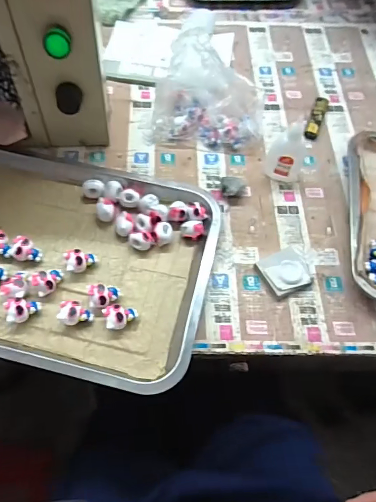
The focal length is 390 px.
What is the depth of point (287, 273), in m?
0.44
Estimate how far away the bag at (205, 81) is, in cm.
51.7
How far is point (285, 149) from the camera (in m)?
0.47
